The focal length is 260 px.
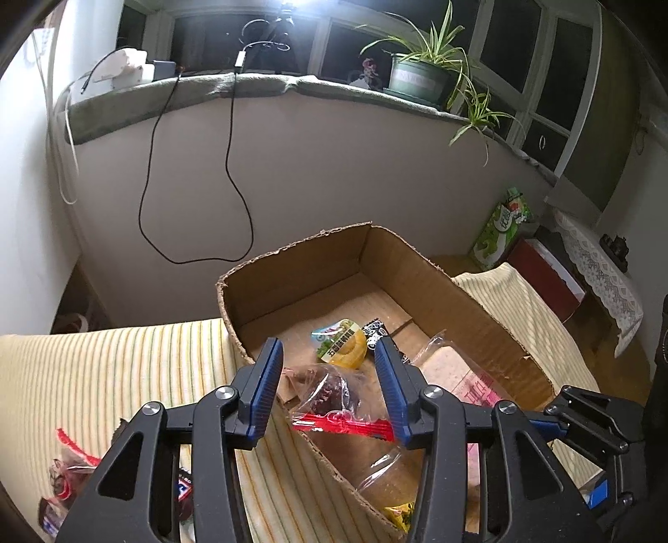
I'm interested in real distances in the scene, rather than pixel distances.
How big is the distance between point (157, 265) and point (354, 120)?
1.615 feet

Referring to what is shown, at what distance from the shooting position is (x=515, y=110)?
1.183 metres

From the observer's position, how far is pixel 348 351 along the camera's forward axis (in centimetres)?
18.9

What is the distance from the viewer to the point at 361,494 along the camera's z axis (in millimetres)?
125

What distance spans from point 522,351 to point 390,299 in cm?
14.3

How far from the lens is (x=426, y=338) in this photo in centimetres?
23.5

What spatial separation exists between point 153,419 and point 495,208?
0.936m

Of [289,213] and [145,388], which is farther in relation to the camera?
[289,213]

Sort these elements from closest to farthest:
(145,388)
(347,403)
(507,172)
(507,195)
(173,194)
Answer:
(347,403), (145,388), (173,194), (507,172), (507,195)

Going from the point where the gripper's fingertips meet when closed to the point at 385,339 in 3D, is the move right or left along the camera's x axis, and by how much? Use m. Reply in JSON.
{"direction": "right", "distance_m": 0.026}

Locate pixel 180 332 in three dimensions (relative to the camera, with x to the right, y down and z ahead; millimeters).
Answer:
(-129, 48, 192)

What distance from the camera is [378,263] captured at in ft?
0.859

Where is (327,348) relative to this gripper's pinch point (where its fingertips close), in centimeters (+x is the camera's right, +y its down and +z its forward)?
(-0.1, 1.9, 5.8)

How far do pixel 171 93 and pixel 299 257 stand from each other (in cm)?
35.5

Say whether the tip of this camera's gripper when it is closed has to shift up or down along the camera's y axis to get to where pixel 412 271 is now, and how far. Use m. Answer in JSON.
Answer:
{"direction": "up", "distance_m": 0.040}

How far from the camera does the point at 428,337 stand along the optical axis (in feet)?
0.773

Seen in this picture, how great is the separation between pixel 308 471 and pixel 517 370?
0.624ft

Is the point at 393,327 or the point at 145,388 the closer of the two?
the point at 145,388

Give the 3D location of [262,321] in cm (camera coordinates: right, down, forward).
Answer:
(-5.8, 3.8, 21.5)

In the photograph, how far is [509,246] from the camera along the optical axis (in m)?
0.694

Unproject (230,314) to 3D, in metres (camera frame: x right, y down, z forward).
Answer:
(-0.075, 0.028, 0.183)

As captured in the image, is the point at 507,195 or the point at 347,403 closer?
the point at 347,403

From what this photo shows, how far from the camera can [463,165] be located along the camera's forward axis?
0.552 m

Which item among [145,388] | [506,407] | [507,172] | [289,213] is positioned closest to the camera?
[506,407]

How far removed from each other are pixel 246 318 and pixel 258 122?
33.0 centimetres

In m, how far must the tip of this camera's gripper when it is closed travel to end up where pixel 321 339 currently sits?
0.063

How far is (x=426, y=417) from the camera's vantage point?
0.222 ft
